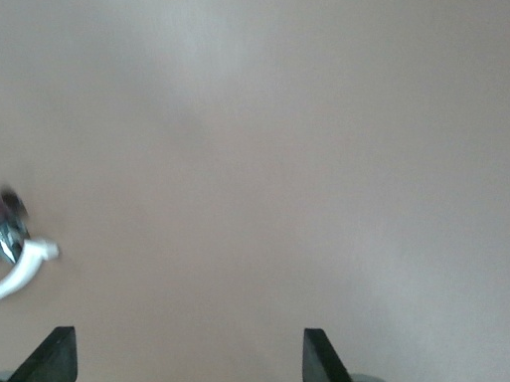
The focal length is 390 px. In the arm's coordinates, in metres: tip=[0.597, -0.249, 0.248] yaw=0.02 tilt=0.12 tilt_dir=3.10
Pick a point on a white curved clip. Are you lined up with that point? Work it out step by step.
White curved clip: at (39, 250)
Spot straight below the gripper: (232, 242)
Error right in the image ~ -0.211 m
Error up in the image ~ -0.005 m
Image right, in the arm's axes = (cos(yaw), sin(yaw)) = (cos(0.02), sin(0.02)) = (1.000, 0.020)
Image up, in the arm's axes = (-sin(yaw), cos(yaw)) = (-0.020, 1.000)
Move = error right * image right + error up * image up = -0.211 * (1.000, 0.020) + (-0.005) * (-0.020, 1.000) = (-0.211, -0.009) m
Target = tip + move = (0.597, -0.249) + (-0.211, -0.009) = (0.386, -0.258) m
Length of the move = sqrt((-0.211)**2 + (-0.009)**2) = 0.211 m
Lined up (within 0.02 m)? 0.211 >= 0.02, so no
